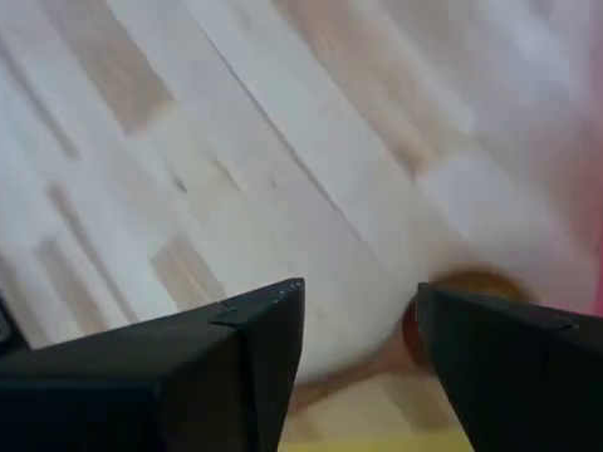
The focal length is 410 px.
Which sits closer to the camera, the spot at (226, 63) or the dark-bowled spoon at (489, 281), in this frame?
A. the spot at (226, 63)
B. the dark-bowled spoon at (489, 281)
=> B.
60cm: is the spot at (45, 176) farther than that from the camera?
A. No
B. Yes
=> A.
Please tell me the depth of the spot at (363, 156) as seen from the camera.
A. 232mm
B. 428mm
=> A.
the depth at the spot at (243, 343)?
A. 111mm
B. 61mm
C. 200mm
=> B.
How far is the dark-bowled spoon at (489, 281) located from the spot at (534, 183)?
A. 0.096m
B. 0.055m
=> B.
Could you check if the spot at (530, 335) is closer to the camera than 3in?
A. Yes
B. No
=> A.
